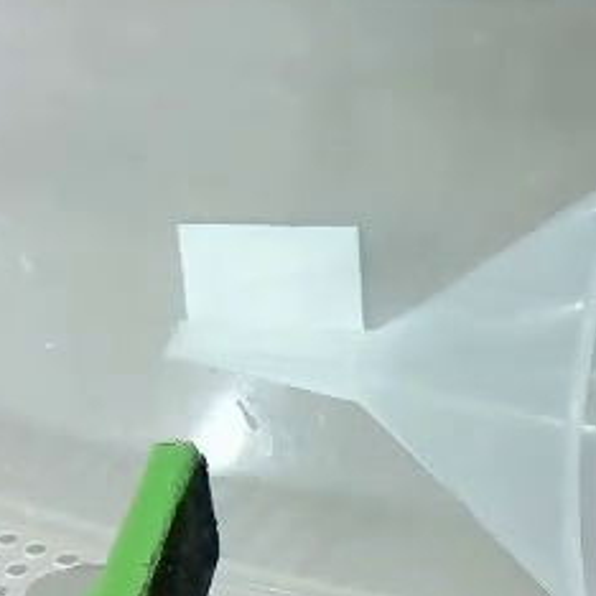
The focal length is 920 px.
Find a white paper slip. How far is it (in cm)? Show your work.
Location: (271, 283)
Opposite edges: (271, 227), (271, 329)
Size in the image = 329 - 227 = 102 px
Physical size ≈ 2.8 cm
Distance from the camera = focal length · physical size / size in the image = 920 · 2.8 / 102 = 25.3 cm
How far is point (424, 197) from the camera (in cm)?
22.8
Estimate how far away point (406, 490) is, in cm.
24.9
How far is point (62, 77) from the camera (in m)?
0.241
